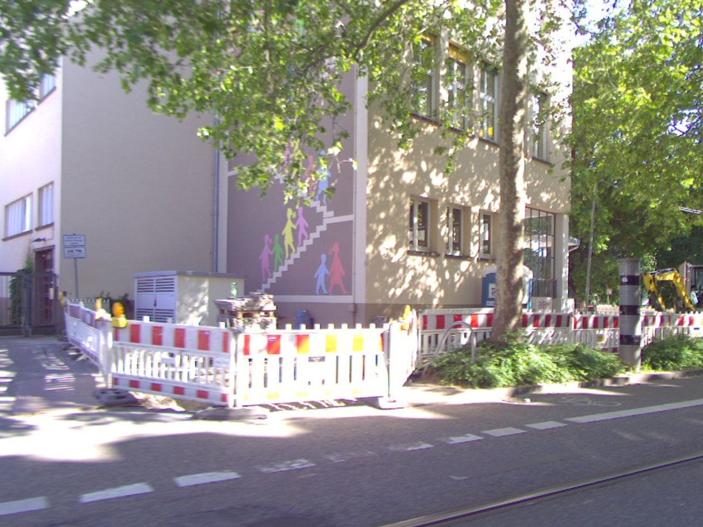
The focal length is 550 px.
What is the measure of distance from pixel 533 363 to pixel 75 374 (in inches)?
311

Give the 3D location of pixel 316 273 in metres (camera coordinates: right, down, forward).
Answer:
(-1.01, 0.28, 15.79)

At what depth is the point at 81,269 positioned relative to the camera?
55.3 feet

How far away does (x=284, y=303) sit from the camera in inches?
662

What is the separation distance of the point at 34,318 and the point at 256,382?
11814 mm

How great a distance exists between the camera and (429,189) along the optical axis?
1642cm

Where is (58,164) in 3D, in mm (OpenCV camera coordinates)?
(-8782, -2845, 16522)

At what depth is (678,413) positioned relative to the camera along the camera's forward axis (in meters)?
7.27

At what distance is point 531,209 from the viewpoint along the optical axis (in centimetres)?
2308

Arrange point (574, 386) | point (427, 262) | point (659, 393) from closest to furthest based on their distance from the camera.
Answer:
point (659, 393) → point (574, 386) → point (427, 262)

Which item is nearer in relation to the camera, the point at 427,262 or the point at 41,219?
the point at 427,262

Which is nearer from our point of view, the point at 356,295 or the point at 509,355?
the point at 509,355

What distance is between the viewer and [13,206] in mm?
20781

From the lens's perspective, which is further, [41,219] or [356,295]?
[41,219]

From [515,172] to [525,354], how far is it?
3.01m

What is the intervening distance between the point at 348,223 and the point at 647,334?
7708 millimetres

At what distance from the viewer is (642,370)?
11.0 metres

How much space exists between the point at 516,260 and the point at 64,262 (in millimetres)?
13336

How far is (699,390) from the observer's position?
917cm

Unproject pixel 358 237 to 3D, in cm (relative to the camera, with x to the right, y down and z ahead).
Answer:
(19, -64, 1456)

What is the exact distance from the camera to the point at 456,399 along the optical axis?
8.16 m

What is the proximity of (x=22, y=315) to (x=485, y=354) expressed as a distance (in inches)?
525

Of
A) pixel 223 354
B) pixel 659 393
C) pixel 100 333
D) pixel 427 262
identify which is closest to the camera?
pixel 223 354
